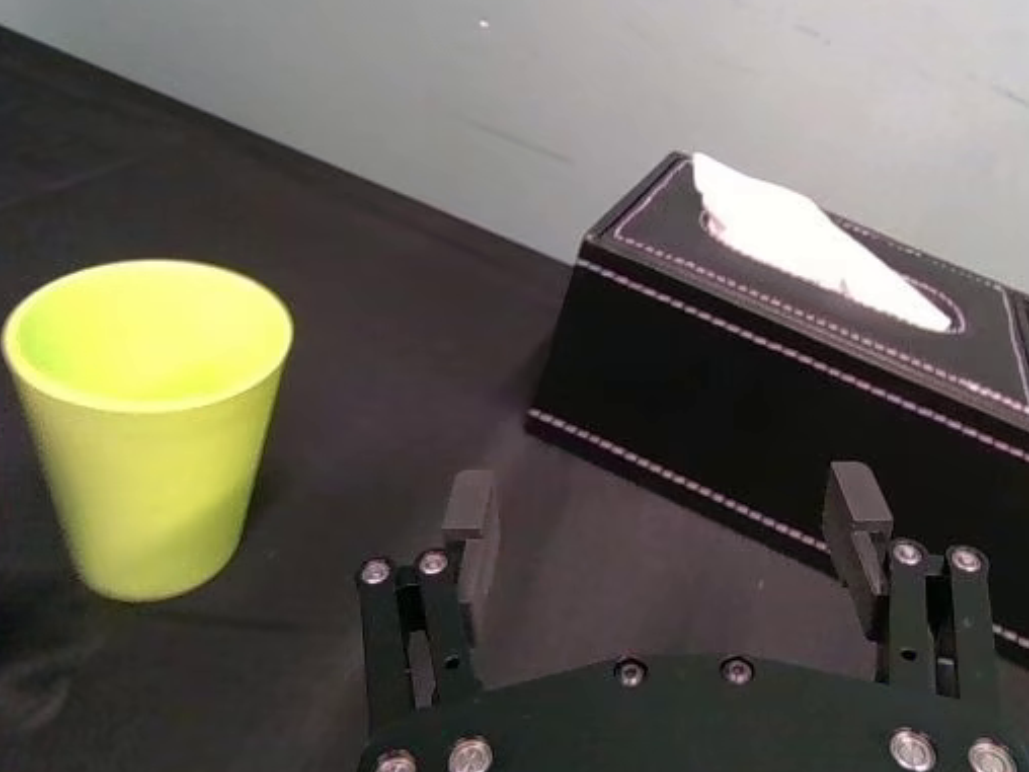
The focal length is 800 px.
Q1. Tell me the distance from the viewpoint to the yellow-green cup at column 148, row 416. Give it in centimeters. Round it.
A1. 18 centimeters

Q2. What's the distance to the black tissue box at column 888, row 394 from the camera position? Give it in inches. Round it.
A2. 11 inches

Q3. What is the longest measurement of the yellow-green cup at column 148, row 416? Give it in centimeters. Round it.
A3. 9 centimeters

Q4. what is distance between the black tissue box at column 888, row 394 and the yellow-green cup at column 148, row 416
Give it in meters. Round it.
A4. 0.22 meters

